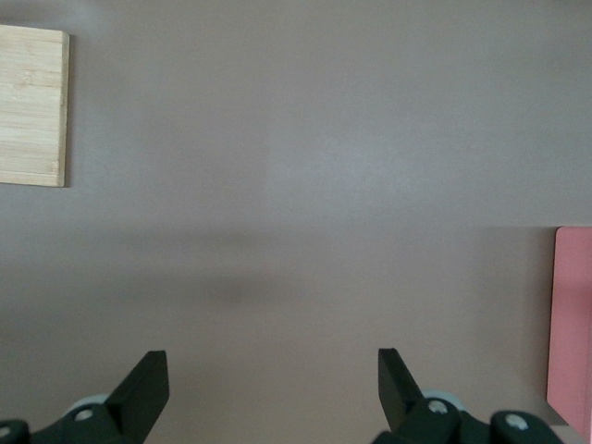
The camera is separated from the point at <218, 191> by 574 mm.
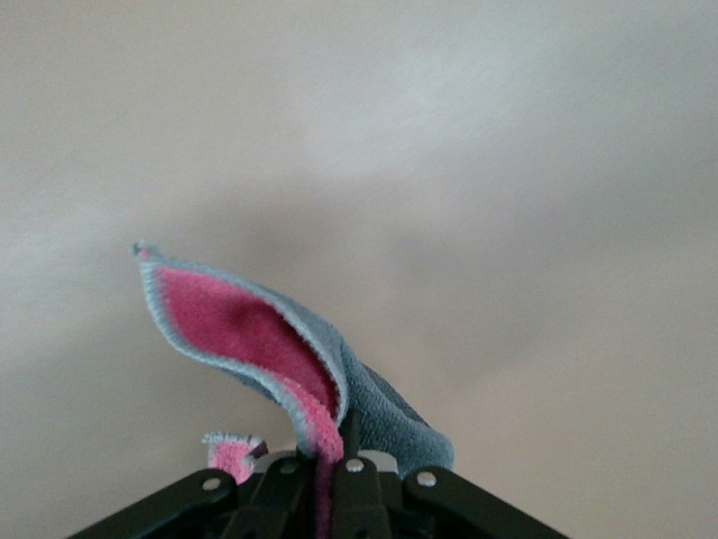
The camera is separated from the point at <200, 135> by 294 mm.
